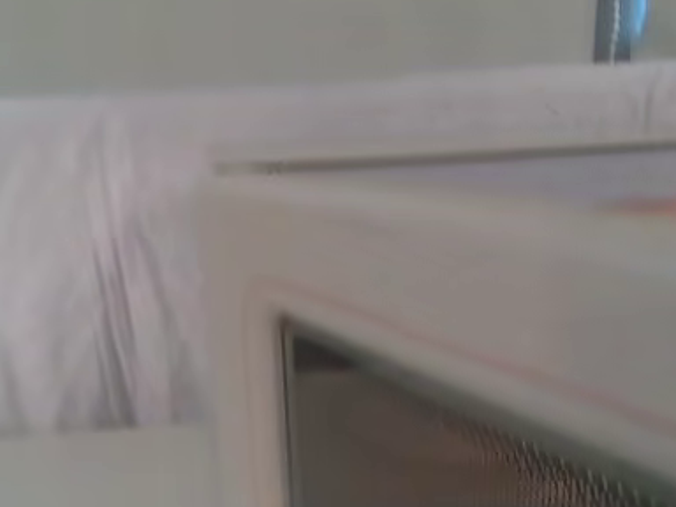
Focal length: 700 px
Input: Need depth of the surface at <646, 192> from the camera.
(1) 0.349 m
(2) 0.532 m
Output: 1
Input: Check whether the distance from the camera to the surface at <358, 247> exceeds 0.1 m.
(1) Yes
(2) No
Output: 1
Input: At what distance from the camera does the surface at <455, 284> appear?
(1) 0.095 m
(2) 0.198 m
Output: 2
